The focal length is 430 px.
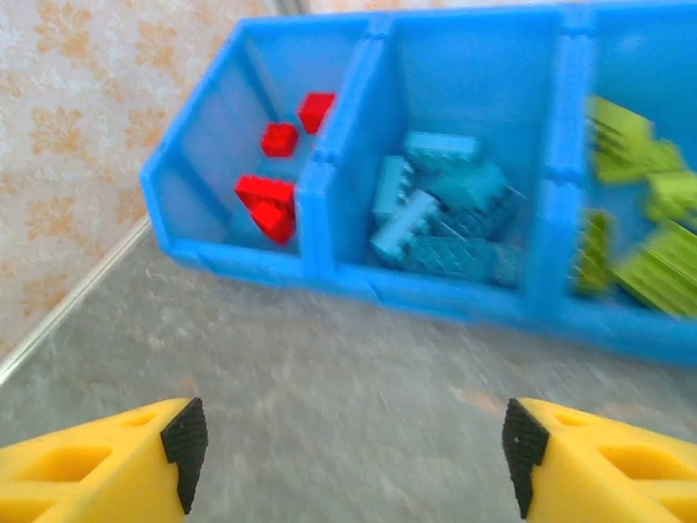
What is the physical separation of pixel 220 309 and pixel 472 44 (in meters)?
0.321

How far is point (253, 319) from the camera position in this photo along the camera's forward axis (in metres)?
0.376

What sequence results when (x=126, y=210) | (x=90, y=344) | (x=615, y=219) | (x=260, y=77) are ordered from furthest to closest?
(x=126, y=210) > (x=260, y=77) > (x=90, y=344) > (x=615, y=219)

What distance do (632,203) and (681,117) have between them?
84mm

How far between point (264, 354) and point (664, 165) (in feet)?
1.192

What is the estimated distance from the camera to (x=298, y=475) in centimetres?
30.2

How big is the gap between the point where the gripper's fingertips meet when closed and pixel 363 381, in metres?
0.241

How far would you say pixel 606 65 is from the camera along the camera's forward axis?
1.100 ft

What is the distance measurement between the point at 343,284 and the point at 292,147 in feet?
0.700

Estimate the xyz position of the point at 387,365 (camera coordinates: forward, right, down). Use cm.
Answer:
(32.9, 2.6, 8.3)

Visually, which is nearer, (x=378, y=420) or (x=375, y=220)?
(x=378, y=420)

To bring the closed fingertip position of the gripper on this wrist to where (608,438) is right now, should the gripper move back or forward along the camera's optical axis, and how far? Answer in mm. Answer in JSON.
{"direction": "back", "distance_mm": 23}

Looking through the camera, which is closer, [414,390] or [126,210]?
[414,390]

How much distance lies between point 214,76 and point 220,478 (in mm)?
343

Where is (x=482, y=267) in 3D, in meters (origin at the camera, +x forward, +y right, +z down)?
(0.311, 0.095, 0.007)

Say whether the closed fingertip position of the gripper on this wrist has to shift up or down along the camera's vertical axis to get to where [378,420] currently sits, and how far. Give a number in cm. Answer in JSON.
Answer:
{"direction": "down", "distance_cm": 8.3}

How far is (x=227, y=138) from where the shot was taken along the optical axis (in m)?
0.422

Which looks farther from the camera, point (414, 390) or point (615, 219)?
point (615, 219)

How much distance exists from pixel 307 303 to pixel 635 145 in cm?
29.3

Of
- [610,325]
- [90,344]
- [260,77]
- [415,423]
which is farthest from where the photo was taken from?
[260,77]

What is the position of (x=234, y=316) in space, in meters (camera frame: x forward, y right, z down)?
(0.381, -0.106, 0.052)

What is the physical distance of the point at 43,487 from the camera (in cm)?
5.8

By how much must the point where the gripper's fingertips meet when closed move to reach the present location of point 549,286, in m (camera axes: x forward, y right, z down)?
(0.159, 0.117, -0.018)

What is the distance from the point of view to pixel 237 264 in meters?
0.343

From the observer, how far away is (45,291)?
0.485 metres

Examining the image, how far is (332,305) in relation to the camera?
36.5cm

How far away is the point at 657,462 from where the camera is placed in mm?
68
